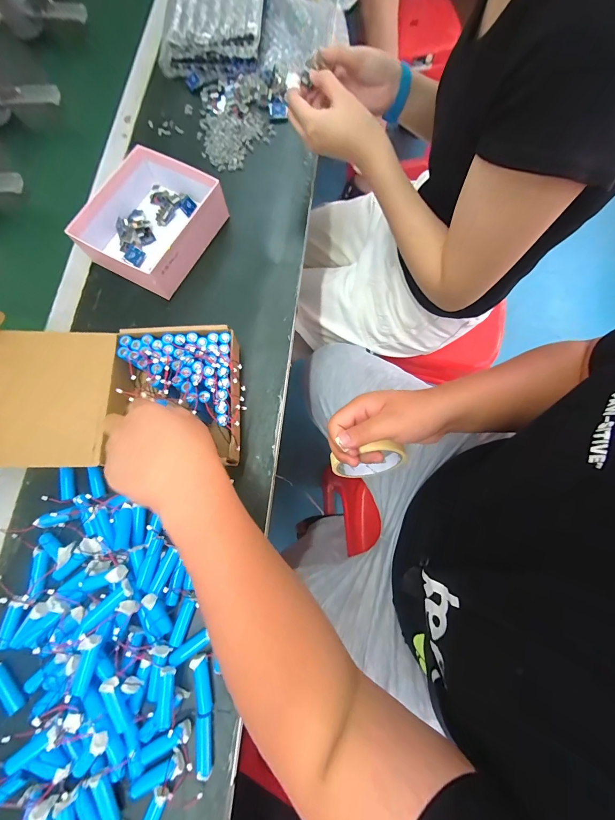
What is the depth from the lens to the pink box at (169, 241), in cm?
45.9
